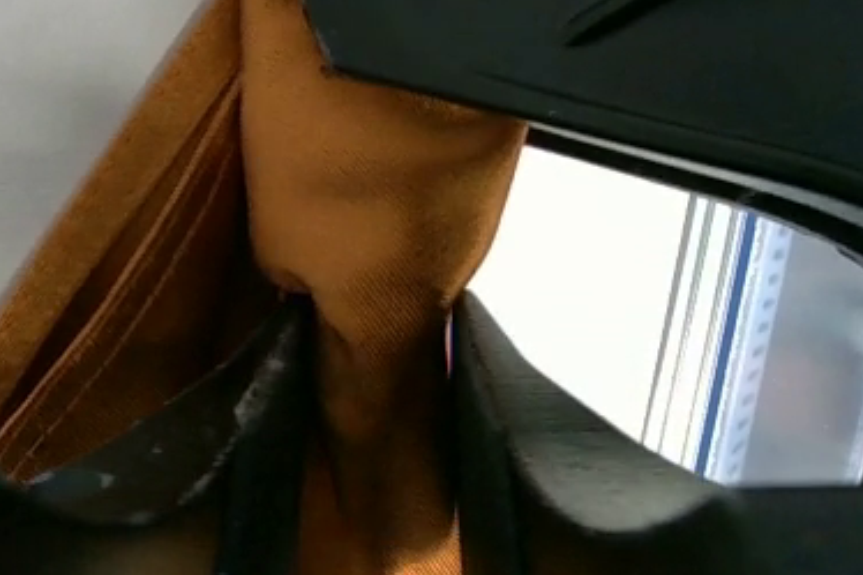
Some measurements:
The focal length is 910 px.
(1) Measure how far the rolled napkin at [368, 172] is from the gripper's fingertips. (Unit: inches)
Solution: Approximately 1.3 in
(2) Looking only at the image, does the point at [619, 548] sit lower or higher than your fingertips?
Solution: Lower
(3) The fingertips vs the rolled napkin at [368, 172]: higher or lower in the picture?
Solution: Lower
